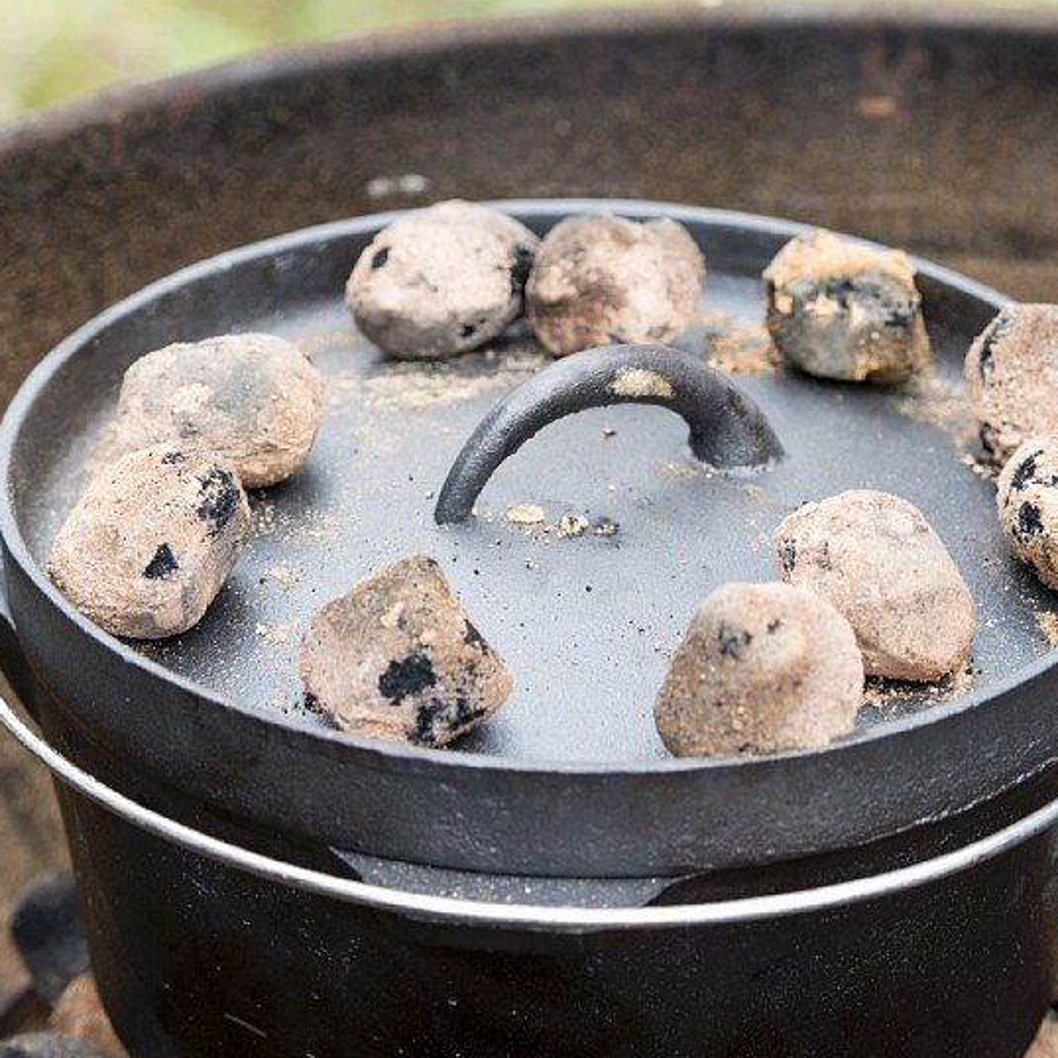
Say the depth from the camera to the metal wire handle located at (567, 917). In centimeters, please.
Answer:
74.5 centimeters.
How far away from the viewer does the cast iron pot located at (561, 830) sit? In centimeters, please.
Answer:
75.8 centimeters.
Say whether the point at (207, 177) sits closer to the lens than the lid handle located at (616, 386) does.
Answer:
No.
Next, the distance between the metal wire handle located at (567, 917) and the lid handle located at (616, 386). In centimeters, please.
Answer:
14.3 centimeters.
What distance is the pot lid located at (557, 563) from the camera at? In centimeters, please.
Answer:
83.8 centimeters.
